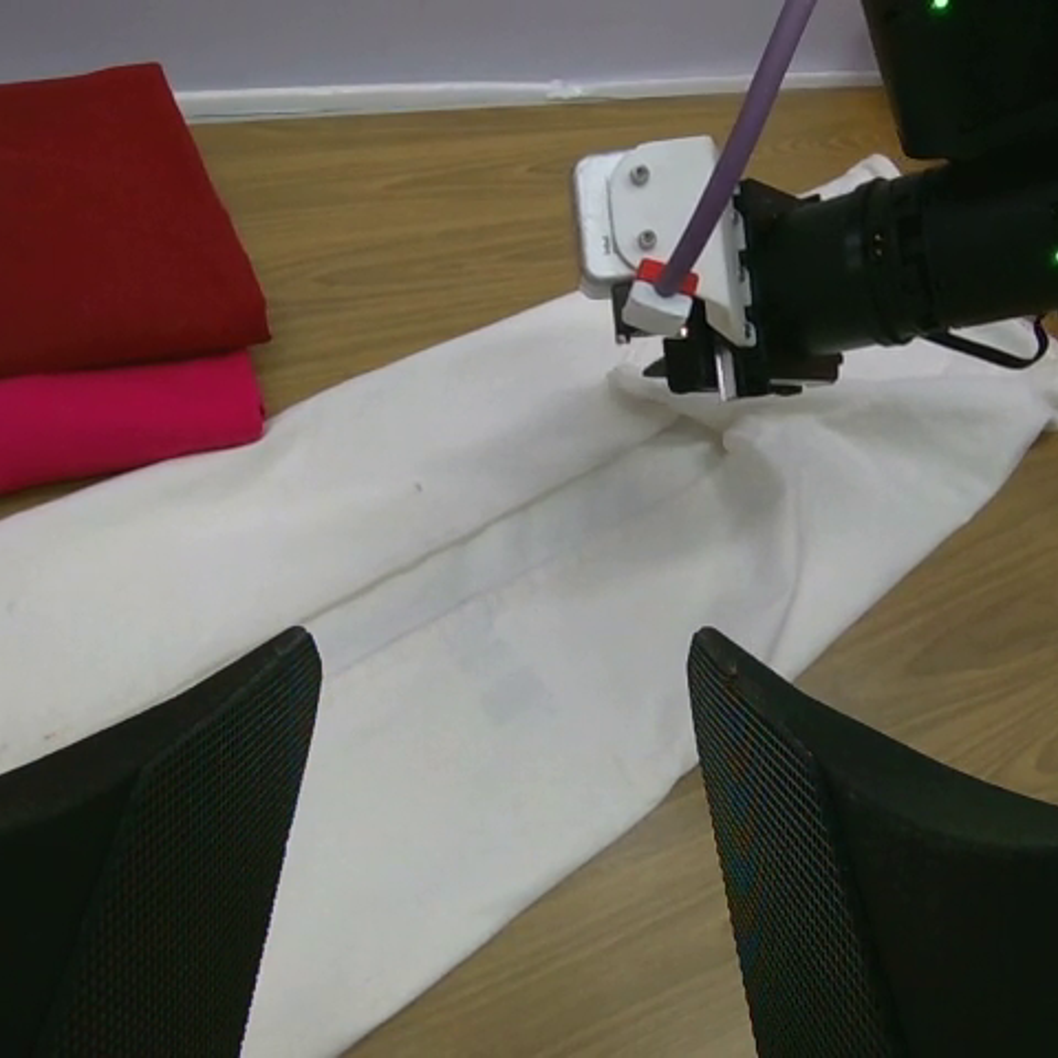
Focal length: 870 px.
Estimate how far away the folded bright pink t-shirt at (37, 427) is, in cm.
38.1
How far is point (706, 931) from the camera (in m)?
0.354
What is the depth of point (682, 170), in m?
0.263
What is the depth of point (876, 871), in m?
0.069
